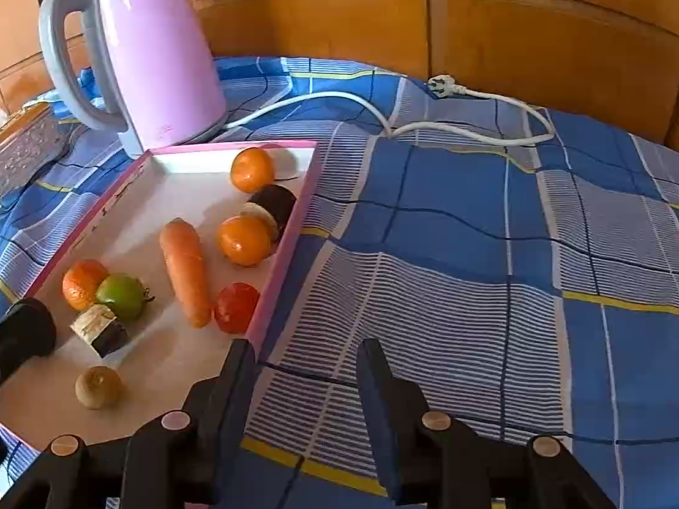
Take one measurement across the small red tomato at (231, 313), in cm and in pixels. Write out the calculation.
Real size ~ 3.1 cm
Edge pixels: (224, 331), (244, 283)
Size in pixels = sqrt((244 - 224)**2 + (331 - 283)**2) = 52 px
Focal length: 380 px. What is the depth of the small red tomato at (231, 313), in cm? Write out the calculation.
Distance from the camera = focal length * real size / size in pixels = 380 * 3.1 / 52 = 22.7 cm
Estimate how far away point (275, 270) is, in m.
0.221
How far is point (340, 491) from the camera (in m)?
0.149
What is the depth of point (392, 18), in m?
0.419
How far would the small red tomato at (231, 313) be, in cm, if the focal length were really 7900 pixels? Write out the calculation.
Distance from the camera = focal length * real size / size in pixels = 7900 * 3.1 / 52 = 471.0 cm
